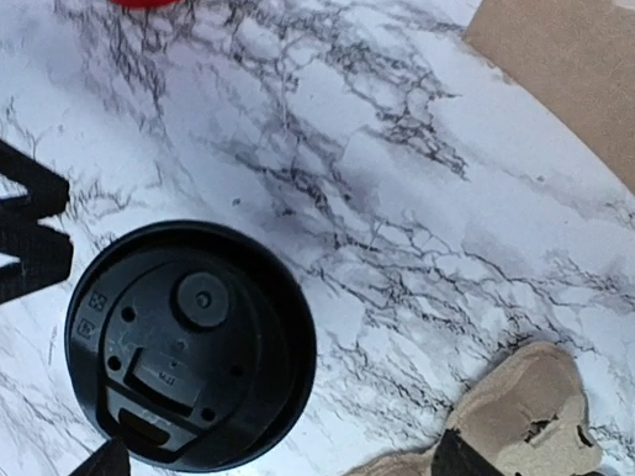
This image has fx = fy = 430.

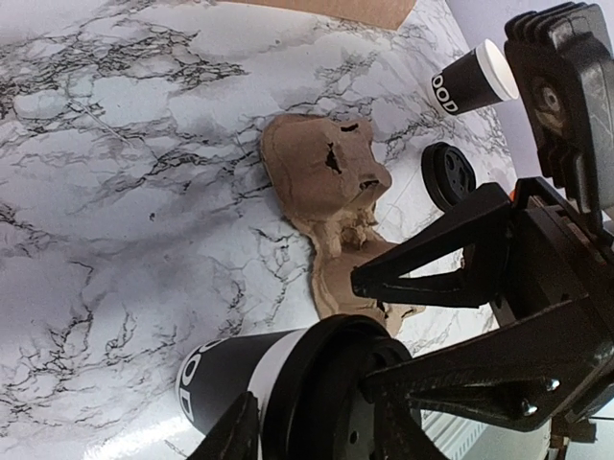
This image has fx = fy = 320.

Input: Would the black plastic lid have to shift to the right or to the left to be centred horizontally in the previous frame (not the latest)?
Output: right
